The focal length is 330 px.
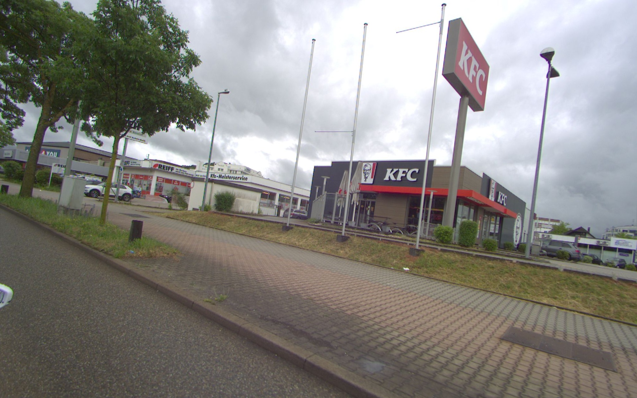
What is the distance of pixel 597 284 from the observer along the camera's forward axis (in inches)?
320

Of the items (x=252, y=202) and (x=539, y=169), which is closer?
(x=539, y=169)

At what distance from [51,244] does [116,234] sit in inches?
50.4

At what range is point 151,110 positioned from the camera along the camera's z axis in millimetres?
9177

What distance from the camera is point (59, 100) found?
50.2ft

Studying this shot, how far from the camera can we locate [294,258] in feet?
31.3

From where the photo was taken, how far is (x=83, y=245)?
720cm

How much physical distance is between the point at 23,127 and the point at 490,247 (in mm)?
22921

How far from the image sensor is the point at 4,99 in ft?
51.8

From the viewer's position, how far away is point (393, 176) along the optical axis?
26.4m

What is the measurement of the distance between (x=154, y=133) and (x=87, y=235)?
3.77m

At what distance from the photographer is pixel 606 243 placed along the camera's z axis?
52930mm

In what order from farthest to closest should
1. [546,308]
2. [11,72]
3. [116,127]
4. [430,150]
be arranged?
[11,72] → [430,150] → [116,127] → [546,308]

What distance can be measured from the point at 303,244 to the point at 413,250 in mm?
4260

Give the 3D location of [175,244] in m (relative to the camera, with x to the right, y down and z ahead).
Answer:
(-4.10, 1.00, 9.27)

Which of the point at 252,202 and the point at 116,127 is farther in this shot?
the point at 252,202

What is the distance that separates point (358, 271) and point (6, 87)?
18.3 meters

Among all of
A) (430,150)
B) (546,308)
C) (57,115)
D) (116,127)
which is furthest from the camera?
(57,115)

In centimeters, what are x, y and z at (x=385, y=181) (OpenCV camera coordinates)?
(535, -205, 2696)

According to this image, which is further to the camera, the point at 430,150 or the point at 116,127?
the point at 430,150

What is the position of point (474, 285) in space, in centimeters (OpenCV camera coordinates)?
(419, 201, 887)

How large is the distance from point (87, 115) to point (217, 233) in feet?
19.4

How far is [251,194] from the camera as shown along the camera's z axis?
26501mm
